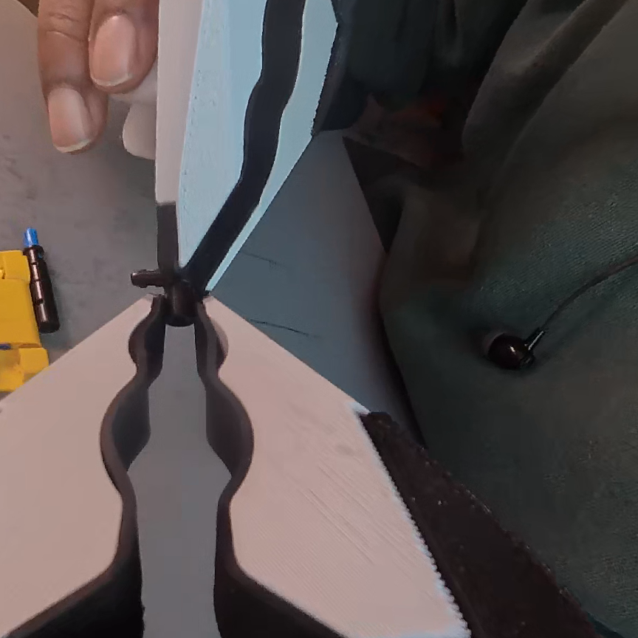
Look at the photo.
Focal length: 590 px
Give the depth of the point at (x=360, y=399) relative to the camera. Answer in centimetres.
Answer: 25.9cm.
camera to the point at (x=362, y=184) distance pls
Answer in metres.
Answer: 0.385m.
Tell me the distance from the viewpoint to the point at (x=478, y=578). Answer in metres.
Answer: 0.075m.
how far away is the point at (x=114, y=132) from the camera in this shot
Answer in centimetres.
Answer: 26.1cm.
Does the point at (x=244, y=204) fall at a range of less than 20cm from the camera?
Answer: Yes.
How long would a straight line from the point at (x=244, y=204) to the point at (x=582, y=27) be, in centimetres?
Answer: 21.8cm.
